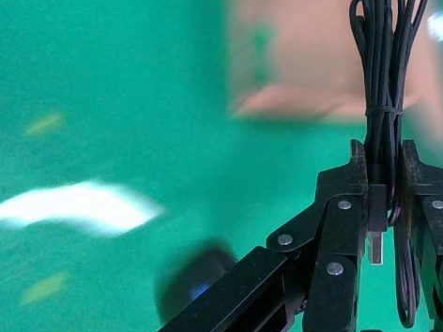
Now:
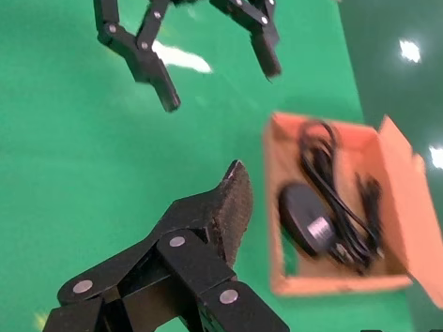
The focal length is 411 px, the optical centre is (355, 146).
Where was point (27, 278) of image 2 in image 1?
out of view
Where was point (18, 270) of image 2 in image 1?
out of view
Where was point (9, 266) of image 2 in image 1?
out of view
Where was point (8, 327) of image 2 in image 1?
out of view
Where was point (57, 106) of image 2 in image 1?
out of view
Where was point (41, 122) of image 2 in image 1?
out of view
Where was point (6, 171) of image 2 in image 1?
out of view
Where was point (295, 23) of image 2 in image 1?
out of view
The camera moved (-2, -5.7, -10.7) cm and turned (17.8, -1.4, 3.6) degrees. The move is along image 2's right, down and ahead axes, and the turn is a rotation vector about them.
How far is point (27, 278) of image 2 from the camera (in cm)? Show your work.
Match in image 1: out of view, so can't triangulate
Depth by eye ~ 39.5 cm
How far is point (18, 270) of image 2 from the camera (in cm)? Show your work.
Match in image 1: out of view, so can't triangulate
Depth by eye ~ 39.5 cm
